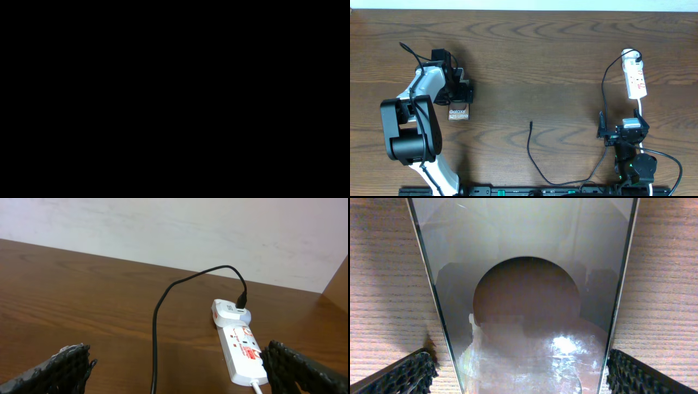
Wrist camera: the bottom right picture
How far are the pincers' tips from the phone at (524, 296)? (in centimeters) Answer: 3.9
